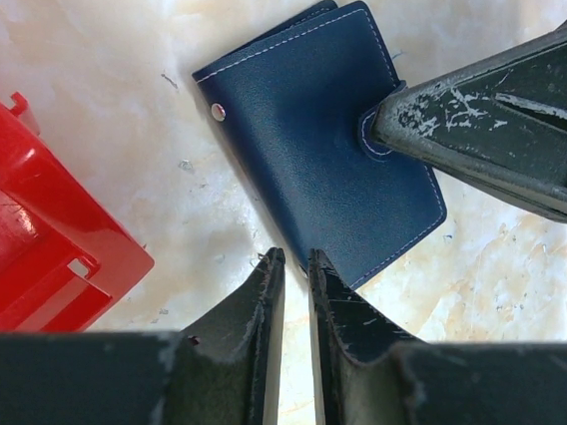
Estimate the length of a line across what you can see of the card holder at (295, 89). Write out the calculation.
True size: about 10.7 cm
Opposite edges: (271, 30), (400, 255)
Size in the image = sqrt((400 - 271)^2 + (255 - 30)^2) = 259 px
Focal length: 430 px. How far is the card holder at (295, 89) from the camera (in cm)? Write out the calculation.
Distance from the camera = focal length * true size / size in the image = 430 * 10.7 / 259 = 17.8 cm
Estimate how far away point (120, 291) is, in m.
0.121
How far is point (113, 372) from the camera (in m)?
0.036
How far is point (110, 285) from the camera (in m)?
0.116
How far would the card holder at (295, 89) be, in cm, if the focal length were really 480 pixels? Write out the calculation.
Distance from the camera = focal length * true size / size in the image = 480 * 10.7 / 259 = 19.8 cm
